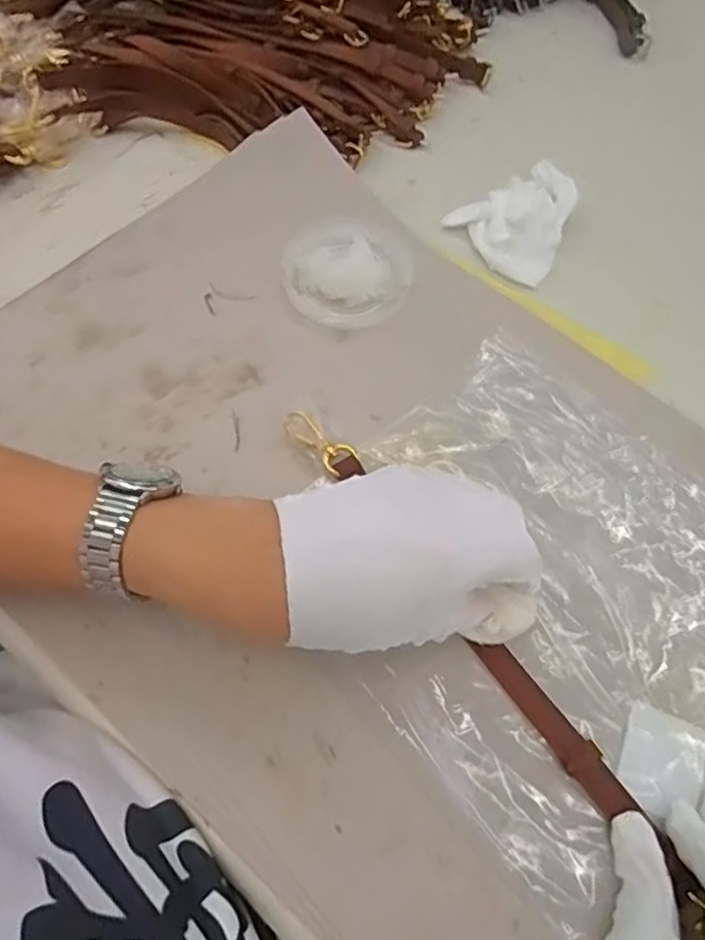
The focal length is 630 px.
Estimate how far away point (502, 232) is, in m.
0.497
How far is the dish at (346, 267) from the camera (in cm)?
49.3
